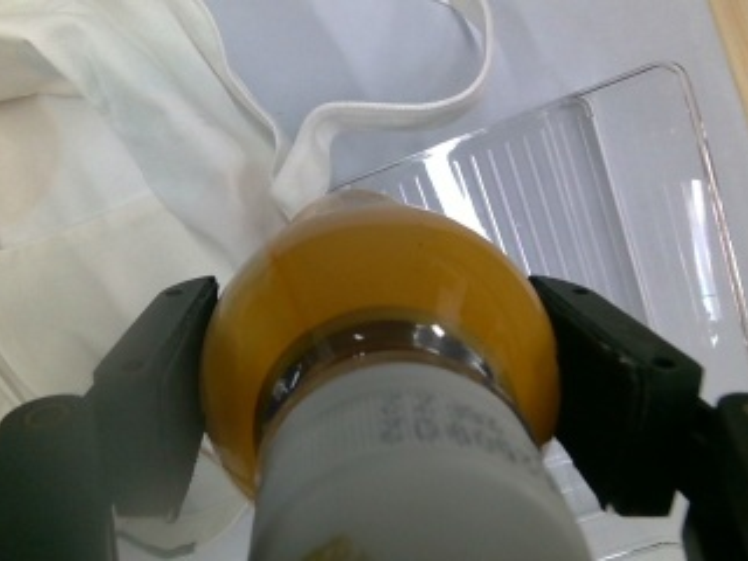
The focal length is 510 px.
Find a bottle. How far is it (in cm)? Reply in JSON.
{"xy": [382, 377], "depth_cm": 6.3}
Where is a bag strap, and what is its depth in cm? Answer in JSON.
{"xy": [302, 181], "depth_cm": 21.5}
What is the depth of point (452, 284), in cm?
7.7
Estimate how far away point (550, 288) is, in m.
0.095
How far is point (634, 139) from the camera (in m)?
0.280
